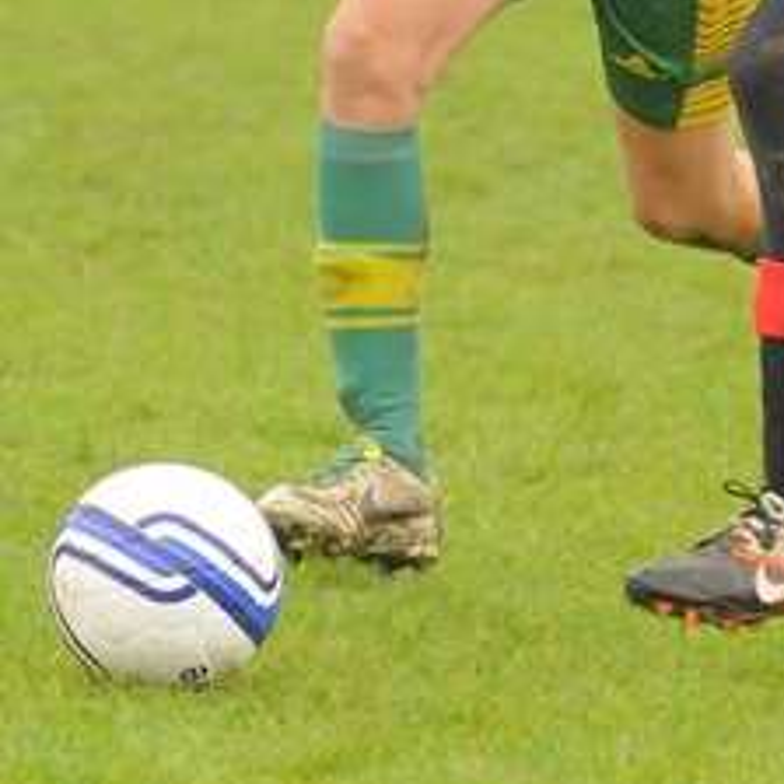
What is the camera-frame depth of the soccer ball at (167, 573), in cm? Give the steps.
Edge pixels: (48, 570), (285, 570)
Actual size parallel to the image plane: about 28.7 cm
Size in pixels = 285 - 48 = 237 px
Focal length: about 8380 px
Distance = focal length * actual size / size in pixels = 8380 * 28.7 / 237 = 1014.8 cm
